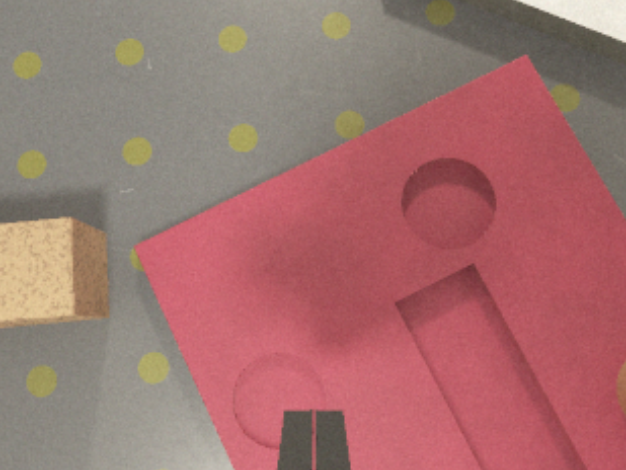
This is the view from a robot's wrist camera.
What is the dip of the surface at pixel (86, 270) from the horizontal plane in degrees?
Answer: 90
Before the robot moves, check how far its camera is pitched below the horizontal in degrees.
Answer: 80
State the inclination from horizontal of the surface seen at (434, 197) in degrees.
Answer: 0
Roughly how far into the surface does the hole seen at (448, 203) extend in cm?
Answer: 0.6
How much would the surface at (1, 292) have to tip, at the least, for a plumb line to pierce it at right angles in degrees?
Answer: 0
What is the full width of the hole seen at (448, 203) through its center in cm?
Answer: 4.5
